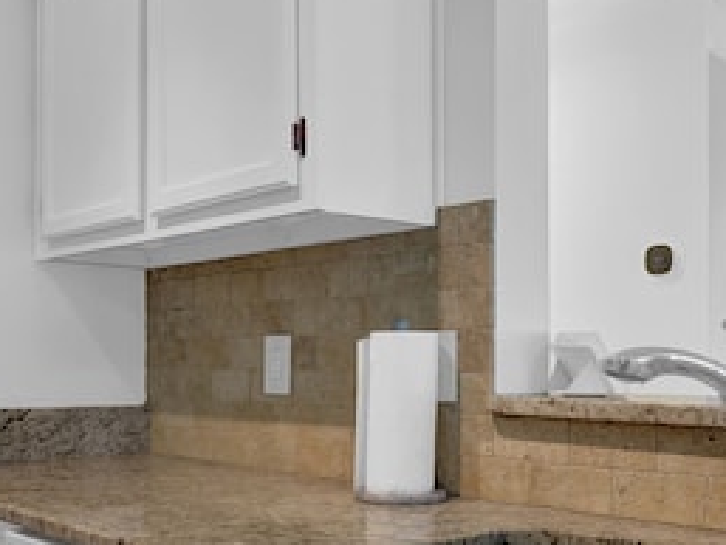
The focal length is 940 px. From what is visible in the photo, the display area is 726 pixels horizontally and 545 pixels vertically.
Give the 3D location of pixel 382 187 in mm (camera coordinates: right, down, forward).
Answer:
(33, -145, 1670)

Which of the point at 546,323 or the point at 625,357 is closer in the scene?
the point at 625,357

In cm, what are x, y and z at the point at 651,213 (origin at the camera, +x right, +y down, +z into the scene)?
(93, -19, 313)

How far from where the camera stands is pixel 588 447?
1537mm

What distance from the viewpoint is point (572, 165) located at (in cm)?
327

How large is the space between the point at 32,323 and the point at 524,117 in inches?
49.5

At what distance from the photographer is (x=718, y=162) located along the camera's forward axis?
3203 mm

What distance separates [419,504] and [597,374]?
1.27 feet

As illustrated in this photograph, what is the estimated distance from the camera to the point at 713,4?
3232 millimetres

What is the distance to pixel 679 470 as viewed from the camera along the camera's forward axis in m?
1.43

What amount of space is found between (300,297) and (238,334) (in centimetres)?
23

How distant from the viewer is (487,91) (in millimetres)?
1707

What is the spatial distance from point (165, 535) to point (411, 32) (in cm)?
98

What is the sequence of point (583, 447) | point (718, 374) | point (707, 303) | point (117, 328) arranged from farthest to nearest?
point (707, 303) → point (117, 328) → point (583, 447) → point (718, 374)

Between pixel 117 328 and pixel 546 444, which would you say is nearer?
pixel 546 444

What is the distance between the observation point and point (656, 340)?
10.4ft

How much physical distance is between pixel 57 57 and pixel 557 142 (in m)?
1.77

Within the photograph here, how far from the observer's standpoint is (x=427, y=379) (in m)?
1.65

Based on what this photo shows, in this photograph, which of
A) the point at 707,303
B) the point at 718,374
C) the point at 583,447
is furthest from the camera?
the point at 707,303

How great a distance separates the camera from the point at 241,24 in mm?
1700

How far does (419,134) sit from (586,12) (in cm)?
172

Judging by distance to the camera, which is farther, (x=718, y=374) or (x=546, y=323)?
(x=546, y=323)

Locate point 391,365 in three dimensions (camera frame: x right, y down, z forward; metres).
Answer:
(0.05, 0.16, 1.62)
